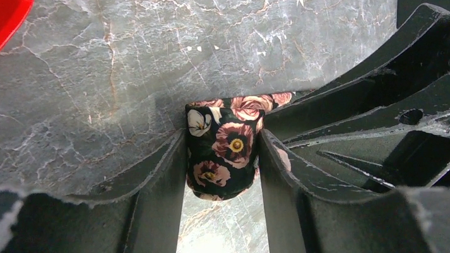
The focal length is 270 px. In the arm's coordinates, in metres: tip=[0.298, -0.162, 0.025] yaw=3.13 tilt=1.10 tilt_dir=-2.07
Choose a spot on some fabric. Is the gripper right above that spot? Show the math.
Fabric: pixel (226, 120)
Where the gripper would land: (201, 134)
Offset right in the image: about -0.016 m, after correcting for the viewing angle (in raw pixels, the point is right of the landing spot)
Offset up in the image: about 0.010 m
Image right, in the arm's axes = (cos(yaw), sin(yaw)) = (cos(3.13), sin(3.13)) = (-1.000, 0.012)
Image up, in the arm's axes = (-sin(yaw), cos(yaw)) = (-0.012, -1.000)
Move = offset right * image right + offset up * image up = -0.016 * (-1.000, 0.012) + 0.010 * (-0.012, -1.000) = (0.016, -0.010) m
New position = tip + move = (0.298, -0.162) + (0.016, -0.010) = (0.314, -0.172) m
Length of the move = sqrt(0.016^2 + (-0.010)^2) = 0.019 m
Lined up (within 0.02 m)? 0.019 < 0.02, so yes
